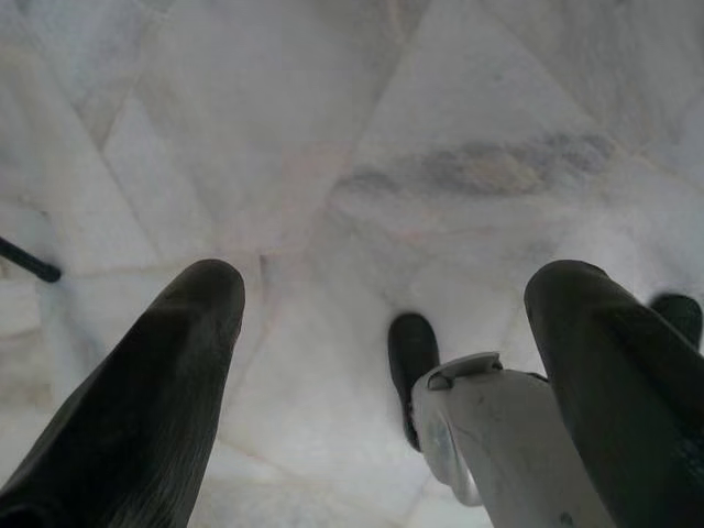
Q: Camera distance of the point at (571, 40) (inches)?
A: ~23.5 in
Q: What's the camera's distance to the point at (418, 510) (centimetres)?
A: ~62.7 cm
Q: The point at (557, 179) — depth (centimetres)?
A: ~60.3 cm
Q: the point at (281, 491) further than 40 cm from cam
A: Yes
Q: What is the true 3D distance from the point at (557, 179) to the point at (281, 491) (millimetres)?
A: ~582 mm
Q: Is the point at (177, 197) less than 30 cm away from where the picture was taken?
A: No
